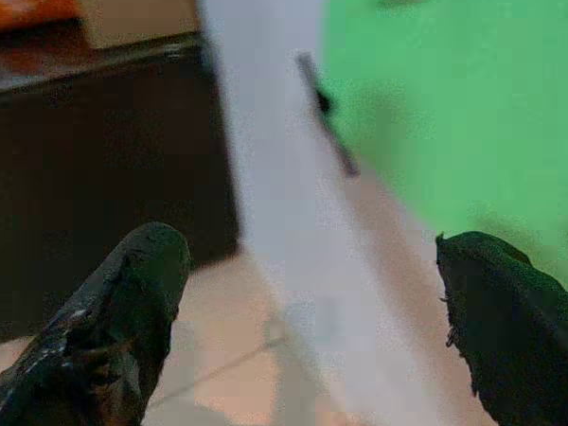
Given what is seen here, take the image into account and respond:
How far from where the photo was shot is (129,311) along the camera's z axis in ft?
0.223

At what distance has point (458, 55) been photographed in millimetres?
211

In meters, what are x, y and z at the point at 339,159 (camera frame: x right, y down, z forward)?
(0.053, -0.052, 0.371)

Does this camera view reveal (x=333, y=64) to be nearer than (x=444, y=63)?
No

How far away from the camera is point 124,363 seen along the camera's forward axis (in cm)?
6.5

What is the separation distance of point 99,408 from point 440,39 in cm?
23.5

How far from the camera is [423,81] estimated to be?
0.241 meters

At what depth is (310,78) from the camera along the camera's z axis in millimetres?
360

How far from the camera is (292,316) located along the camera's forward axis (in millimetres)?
880

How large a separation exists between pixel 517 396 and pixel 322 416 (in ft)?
2.693

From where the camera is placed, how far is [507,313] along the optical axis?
0.238 ft

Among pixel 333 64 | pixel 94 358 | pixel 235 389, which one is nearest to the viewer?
pixel 94 358

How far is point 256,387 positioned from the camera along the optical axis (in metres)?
0.820

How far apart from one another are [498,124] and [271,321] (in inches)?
29.96

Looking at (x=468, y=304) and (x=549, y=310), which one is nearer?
(x=549, y=310)

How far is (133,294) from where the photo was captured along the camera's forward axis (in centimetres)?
7.0

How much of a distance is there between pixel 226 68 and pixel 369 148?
1.194 ft

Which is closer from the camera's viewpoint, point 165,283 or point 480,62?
point 165,283

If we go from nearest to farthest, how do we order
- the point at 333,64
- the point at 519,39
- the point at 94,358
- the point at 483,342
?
the point at 94,358
the point at 483,342
the point at 519,39
the point at 333,64

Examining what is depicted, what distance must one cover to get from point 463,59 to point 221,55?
458mm

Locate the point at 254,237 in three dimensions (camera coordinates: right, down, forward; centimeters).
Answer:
(-6.8, 5.4, 86.8)

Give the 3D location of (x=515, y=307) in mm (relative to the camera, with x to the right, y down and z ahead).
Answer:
(43, 17, 71)

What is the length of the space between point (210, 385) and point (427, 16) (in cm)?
81.1
